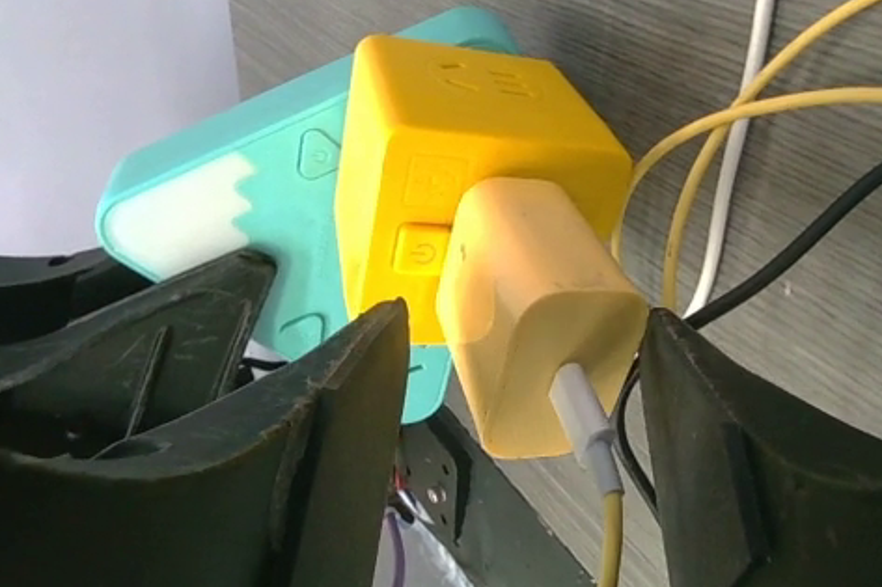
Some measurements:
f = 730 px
Does the gripper's current heading miss the yellow socket cube at (444, 120) by a distance exceeding 4.2 cm? (yes/no)
No.
Say whether the yellow socket cube at (444, 120) appears up or down from the pale yellow plug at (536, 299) in the image.
Up.
Does moving the gripper forward 2 cm result in the fingertips stopping short of the yellow socket cube at (444, 120)? (yes/no)
Yes.
